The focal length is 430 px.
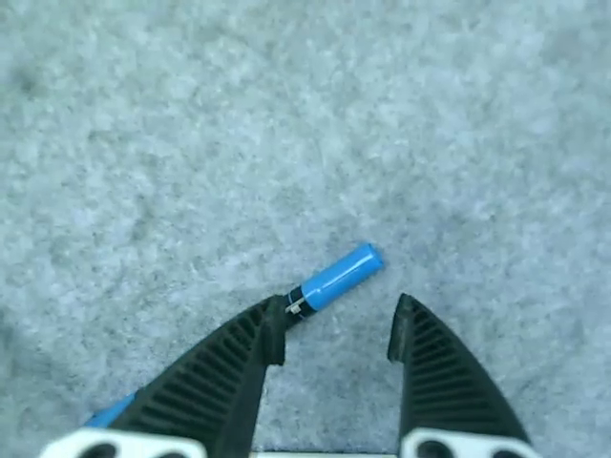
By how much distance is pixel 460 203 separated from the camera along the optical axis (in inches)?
5.00

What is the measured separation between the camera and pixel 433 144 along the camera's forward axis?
0.397 feet

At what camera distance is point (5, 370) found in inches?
6.26

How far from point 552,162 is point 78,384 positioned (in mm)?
176

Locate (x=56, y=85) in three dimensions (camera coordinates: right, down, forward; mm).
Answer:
(-72, -40, 120)

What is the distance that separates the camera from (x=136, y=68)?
0.386ft

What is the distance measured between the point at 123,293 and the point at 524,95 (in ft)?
0.445

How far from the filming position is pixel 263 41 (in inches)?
4.47

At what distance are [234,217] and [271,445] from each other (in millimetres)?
94

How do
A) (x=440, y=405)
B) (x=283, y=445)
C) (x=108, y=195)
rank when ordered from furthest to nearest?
1. (x=283, y=445)
2. (x=108, y=195)
3. (x=440, y=405)

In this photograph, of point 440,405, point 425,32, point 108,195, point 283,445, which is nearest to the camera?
point 440,405

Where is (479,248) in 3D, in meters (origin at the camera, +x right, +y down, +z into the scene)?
(0.050, 0.006, 0.132)

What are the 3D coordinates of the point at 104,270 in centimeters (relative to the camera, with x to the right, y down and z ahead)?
(-6.9, 1.3, 14.1)

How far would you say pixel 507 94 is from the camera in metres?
0.115

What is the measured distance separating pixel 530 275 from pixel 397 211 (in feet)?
0.155

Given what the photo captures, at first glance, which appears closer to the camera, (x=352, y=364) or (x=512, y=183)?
(x=512, y=183)

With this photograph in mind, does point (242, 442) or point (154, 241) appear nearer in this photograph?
point (242, 442)

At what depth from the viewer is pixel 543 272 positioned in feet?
0.441

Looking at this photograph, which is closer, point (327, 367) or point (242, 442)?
point (242, 442)

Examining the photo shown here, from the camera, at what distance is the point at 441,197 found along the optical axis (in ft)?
0.415

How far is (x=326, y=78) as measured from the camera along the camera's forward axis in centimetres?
11.6

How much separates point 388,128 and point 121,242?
90mm

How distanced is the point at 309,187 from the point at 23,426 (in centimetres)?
15.2
